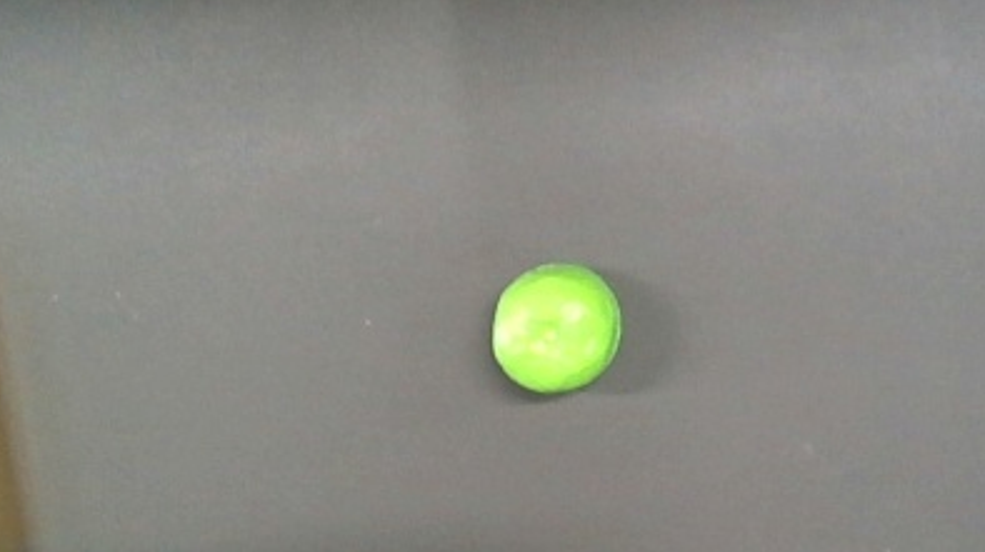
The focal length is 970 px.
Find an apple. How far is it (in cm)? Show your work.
Position in the image: (556, 325)
Edge pixels: (491, 329), (621, 329)
Size in the image = 621 - 491 = 130 px
Real size ≈ 7.6 cm
Distance from the camera = focal length × real size / size in the image = 970 × 7.6 / 130 = 56.7 cm
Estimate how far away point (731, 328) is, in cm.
61.3
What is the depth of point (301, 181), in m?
0.61
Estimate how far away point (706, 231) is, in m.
0.60
